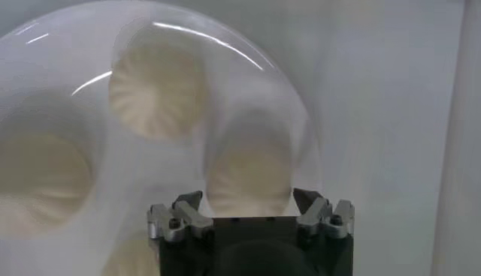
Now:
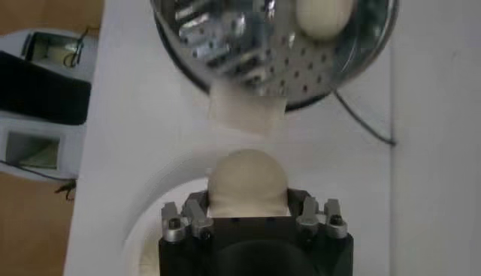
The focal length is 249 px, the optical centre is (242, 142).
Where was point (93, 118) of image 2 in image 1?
out of view
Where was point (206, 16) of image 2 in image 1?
out of view
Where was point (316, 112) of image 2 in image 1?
out of view
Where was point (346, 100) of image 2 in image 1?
out of view
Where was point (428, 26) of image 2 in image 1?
out of view
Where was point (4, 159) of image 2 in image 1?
out of view
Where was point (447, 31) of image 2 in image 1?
out of view
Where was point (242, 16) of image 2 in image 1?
out of view
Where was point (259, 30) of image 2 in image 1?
out of view
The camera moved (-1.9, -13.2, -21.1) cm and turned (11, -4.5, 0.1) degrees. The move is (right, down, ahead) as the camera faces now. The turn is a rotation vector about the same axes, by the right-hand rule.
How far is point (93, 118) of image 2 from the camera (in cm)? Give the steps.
Match in image 1: out of view, so can't triangulate
Depth ≈ 44.0 cm
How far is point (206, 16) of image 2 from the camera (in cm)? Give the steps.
Match in image 1: out of view, so can't triangulate
Depth ≈ 33.0 cm
